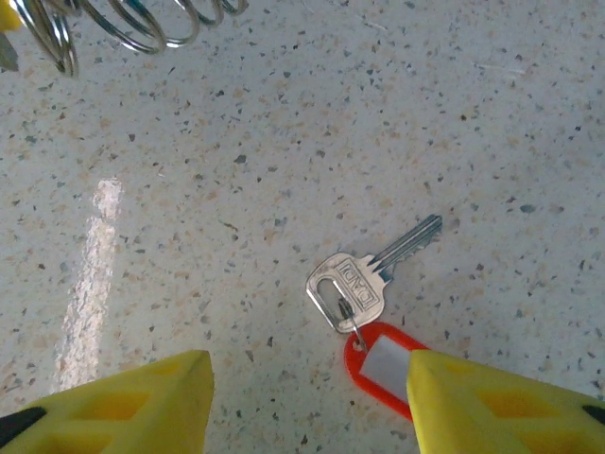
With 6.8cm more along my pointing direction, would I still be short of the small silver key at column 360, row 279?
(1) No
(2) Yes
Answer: (1)
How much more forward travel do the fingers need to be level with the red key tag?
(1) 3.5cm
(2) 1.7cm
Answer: (2)
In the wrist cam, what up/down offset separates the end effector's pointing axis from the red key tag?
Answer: down by 1.9cm
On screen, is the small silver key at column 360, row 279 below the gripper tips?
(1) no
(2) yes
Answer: (1)
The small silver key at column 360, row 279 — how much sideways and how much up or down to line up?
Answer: right by 1.7cm / up by 0.2cm
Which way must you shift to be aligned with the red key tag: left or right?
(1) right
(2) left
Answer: (1)
